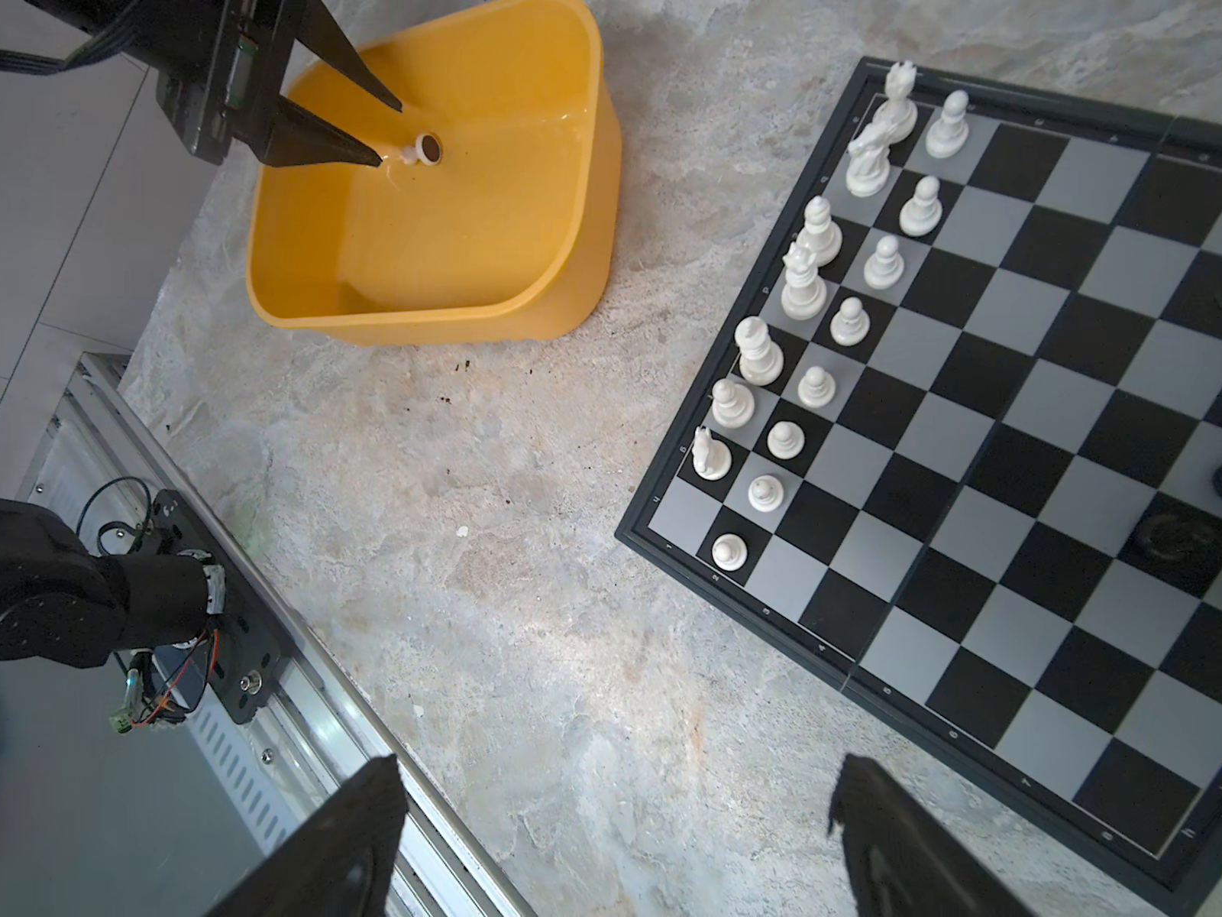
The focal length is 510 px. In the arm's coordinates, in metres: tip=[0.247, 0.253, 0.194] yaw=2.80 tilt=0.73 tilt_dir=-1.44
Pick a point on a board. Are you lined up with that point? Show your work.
Board: at (1057, 371)
Going straight down, the gripper lands at: (745, 658)
Error right in the picture ≈ 0.132 m
Error up in the picture ≈ 0.114 m
Picture right, in the arm's axes = (cos(yaw), sin(yaw)) = (cos(2.80), sin(2.80)) = (-0.942, 0.335)
Picture up, in the arm's axes = (-sin(yaw), cos(yaw)) = (-0.335, -0.942)
Move = error right × picture right + error up × picture up = 0.132 × (-0.942, 0.335) + 0.114 × (-0.335, -0.942) = (-0.163, -0.063) m
Target = tip + move = (0.247, 0.253) + (-0.163, -0.063) = (0.084, 0.190) m
Length of the move = √((-0.163)² + (-0.063)²) = 0.175 m
Lined up (within 0.02 m)? 0.175 ≥ 0.02, so no
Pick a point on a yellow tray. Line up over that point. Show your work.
Yellow tray: at (461, 250)
Going straight down, the gripper lands at: (745, 658)
Error right in the picture ≈ -0.178 m
Error up in the picture ≈ 0.246 m
Picture right, in the arm's axes = (cos(yaw), sin(yaw)) = (cos(2.80), sin(2.80)) = (-0.942, 0.335)
Picture up, in the arm's axes = (-sin(yaw), cos(yaw)) = (-0.335, -0.942)
Move = error right × picture right + error up × picture up = -0.178 × (-0.942, 0.335) + 0.246 × (-0.335, -0.942) = (0.085, -0.291) m
Target = tip + move = (0.247, 0.253) + (0.085, -0.291) = (0.332, -0.038) m
Length of the move = √(0.085² + (-0.291)²) = 0.303 m
Lined up to begin with (within 0.02 m)? 0.303 ≥ 0.02, so no
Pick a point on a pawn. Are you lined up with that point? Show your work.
Pawn: at (925, 208)
Going straight down, the gripper lands at: (745, 658)
Error right in the picture ≈ 0.089 m
Error up in the picture ≈ 0.183 m
Picture right, in the arm's axes = (cos(yaw), sin(yaw)) = (cos(2.80), sin(2.80)) = (-0.942, 0.335)
Picture up, in the arm's axes = (-sin(yaw), cos(yaw)) = (-0.335, -0.942)
Move = error right × picture right + error up × picture up = 0.089 × (-0.942, 0.335) + 0.183 × (-0.335, -0.942) = (-0.145, -0.143) m
Target = tip + move = (0.247, 0.253) + (-0.145, -0.143) = (0.102, 0.110) m
Length of the move = √((-0.145)² + (-0.143)²) = 0.204 m
Lined up (within 0.02 m)? 0.204 ≥ 0.02, so no
